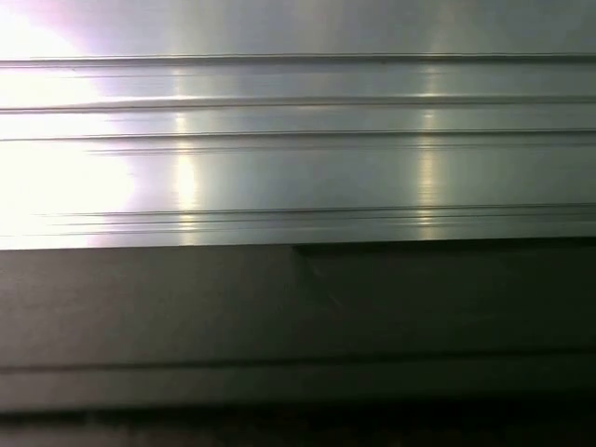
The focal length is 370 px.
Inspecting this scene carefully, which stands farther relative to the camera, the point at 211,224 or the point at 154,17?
the point at 211,224

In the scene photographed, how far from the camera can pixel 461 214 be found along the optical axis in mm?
233

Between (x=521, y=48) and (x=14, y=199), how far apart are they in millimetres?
303

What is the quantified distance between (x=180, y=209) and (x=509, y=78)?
20.1cm

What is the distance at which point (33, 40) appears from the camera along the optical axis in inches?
7.44

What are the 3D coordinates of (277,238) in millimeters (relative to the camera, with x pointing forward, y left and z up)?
(233, 12, -6)

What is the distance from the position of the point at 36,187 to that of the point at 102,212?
0.040m

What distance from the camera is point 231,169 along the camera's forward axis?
0.715 ft

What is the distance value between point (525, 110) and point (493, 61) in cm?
3.2

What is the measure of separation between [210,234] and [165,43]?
109 mm

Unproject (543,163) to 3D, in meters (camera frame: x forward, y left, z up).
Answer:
(0.224, -0.151, 0.040)

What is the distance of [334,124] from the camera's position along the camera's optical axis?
7.93 inches

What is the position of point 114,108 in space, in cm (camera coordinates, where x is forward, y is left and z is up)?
(19.4, 9.7, 6.4)

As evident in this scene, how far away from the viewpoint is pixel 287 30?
19.1 centimetres

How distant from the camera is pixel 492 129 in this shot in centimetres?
20.6

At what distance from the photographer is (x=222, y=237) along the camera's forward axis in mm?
230

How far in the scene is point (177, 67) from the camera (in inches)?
7.53

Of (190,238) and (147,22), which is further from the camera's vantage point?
(190,238)

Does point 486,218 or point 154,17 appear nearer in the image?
point 154,17

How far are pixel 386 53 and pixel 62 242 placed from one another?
222mm

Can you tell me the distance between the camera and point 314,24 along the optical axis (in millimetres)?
192
